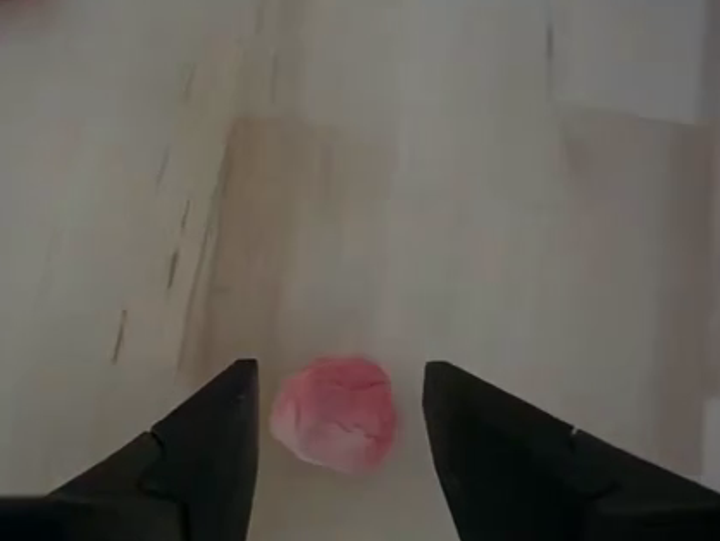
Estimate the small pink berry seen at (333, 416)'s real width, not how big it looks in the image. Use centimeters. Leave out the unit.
3.2
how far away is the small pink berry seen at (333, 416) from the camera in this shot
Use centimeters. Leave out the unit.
13.1
